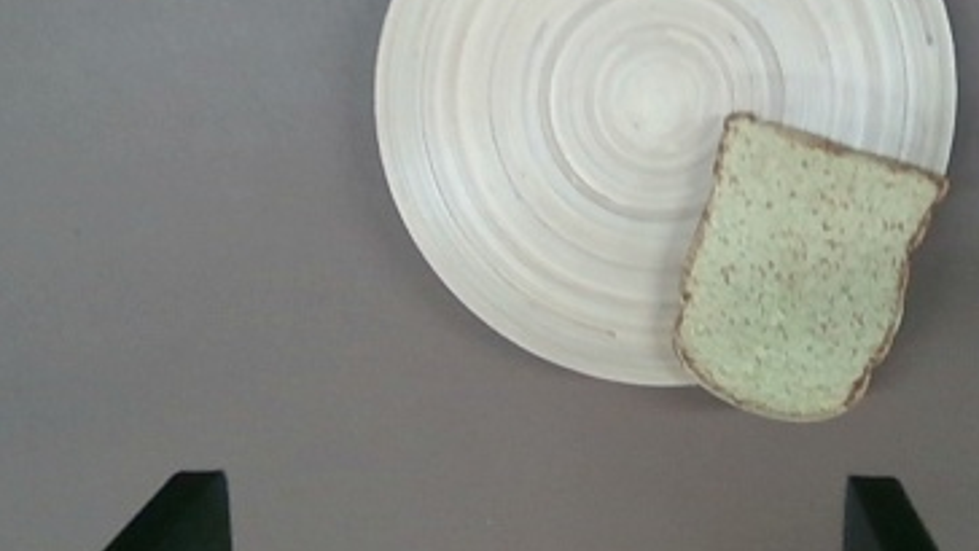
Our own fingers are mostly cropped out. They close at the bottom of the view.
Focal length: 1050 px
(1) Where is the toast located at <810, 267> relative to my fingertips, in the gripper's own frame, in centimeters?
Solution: right 11.6 centimeters, down 3.4 centimeters and forward 36.8 centimeters
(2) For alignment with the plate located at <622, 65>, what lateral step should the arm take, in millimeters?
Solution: right 20 millimeters
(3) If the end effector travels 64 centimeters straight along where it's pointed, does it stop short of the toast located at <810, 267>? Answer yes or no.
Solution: no
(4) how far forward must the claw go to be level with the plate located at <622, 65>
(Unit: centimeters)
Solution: 41.5 centimeters
